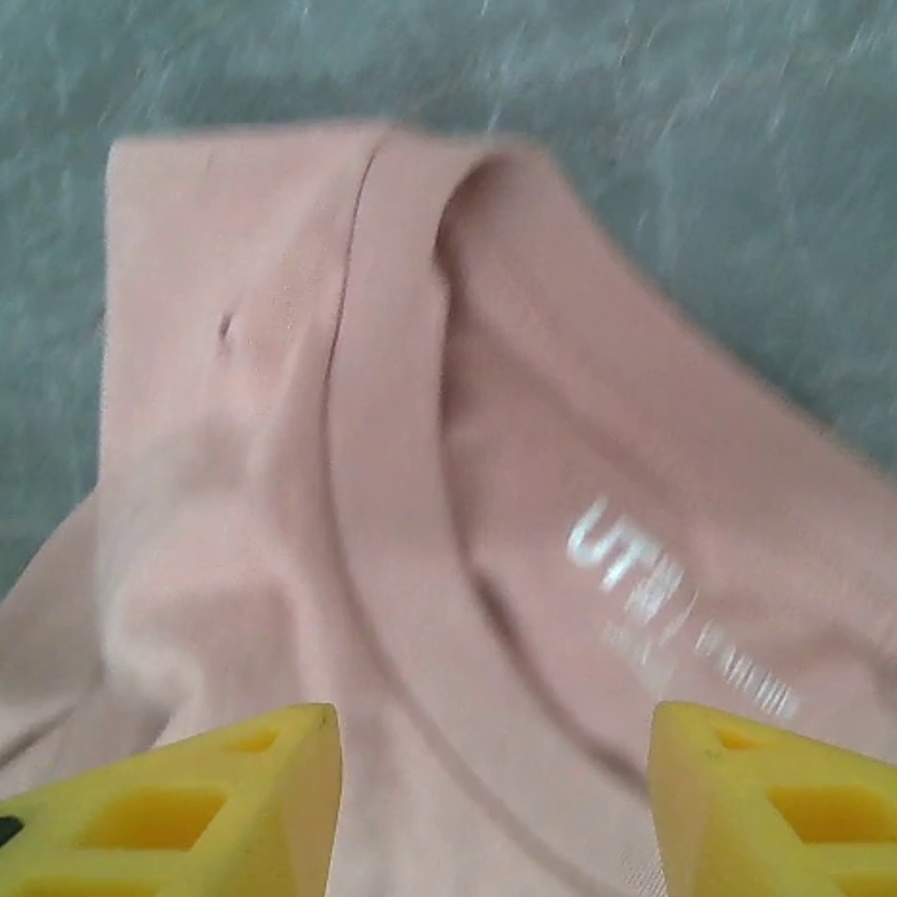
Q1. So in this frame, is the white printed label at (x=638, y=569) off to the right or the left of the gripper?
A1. right

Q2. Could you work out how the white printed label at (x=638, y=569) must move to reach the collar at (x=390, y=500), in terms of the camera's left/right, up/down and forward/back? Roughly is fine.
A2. left by 5 centimetres, up by 1 centimetre, forward by 1 centimetre

